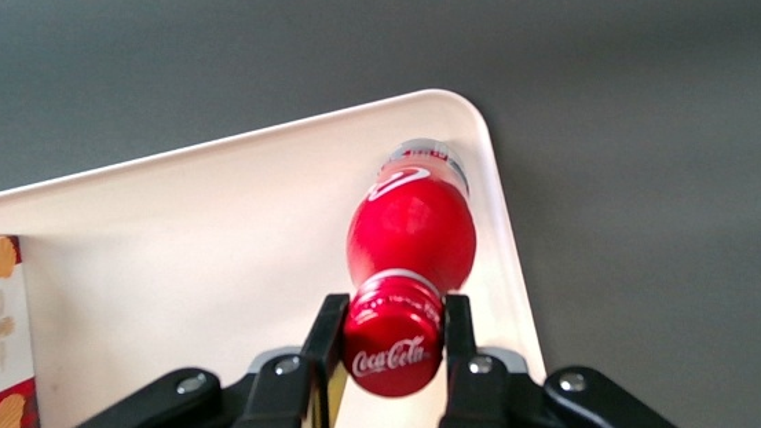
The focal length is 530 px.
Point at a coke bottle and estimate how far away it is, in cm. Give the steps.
Location: (412, 227)
Edges: (349, 265), (470, 269)
Size in the image = √((470 - 349)² + (269 - 265)²) = 121 px
True size ≈ 4.3 cm
Distance from the camera = focal length × true size / size in the image = 530 × 4.3 / 121 = 18.8 cm
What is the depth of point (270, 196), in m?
0.337
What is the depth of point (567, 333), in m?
0.337
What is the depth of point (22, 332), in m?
0.328
